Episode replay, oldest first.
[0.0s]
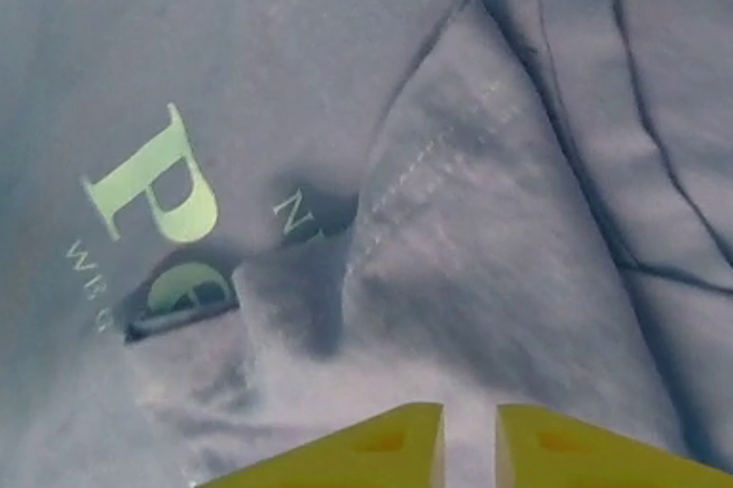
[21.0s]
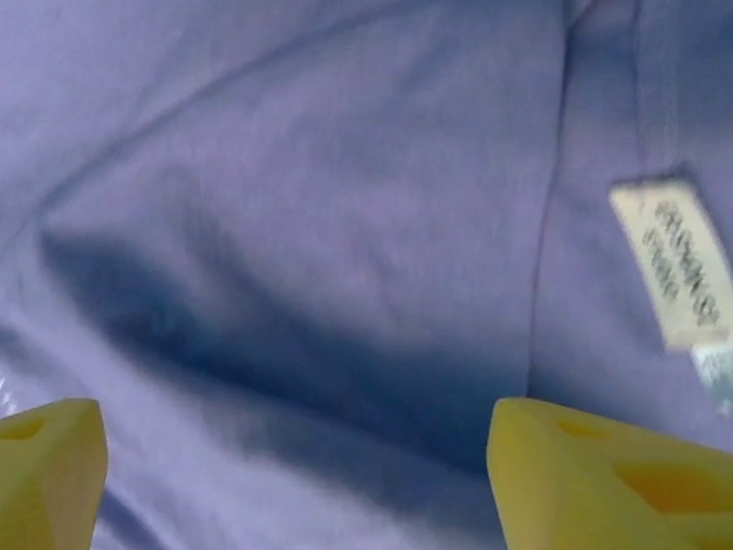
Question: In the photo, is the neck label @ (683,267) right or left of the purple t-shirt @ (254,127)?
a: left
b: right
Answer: b

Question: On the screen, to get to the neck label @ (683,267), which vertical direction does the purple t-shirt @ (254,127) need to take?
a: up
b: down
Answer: b

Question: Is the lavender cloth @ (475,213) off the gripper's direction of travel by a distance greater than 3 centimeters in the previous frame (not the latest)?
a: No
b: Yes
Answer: a

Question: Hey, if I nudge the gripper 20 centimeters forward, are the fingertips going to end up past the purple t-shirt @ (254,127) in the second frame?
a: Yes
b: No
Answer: a

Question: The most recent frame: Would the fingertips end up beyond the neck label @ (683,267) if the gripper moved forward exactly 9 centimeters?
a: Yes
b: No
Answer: a

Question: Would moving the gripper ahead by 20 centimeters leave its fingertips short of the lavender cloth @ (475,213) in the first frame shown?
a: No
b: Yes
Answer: a

